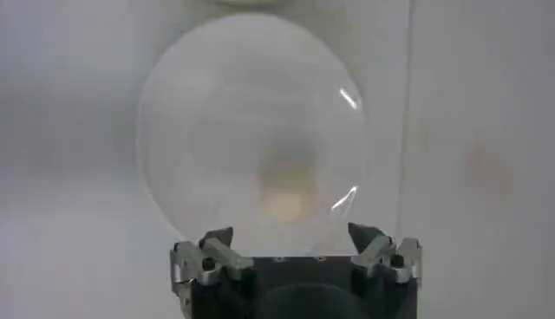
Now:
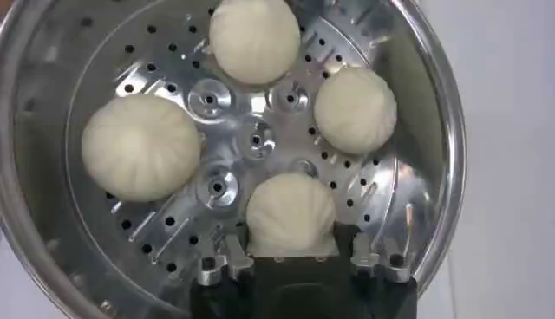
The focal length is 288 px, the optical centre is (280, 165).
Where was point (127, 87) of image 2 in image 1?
out of view
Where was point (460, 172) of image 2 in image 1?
out of view
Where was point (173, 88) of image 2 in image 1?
out of view
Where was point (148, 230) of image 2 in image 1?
out of view
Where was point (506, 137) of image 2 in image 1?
out of view
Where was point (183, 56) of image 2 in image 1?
out of view
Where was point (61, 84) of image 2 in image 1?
out of view
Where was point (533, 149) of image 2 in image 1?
out of view
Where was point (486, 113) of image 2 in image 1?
out of view
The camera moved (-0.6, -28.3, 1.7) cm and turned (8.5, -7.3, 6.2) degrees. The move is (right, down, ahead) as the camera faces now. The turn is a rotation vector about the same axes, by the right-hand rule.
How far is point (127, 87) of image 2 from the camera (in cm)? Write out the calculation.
Match in image 1: out of view, so can't triangulate
Estimated depth: about 22.2 cm
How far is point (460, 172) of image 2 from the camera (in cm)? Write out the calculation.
Match in image 1: out of view, so can't triangulate
Estimated depth: about 21.1 cm
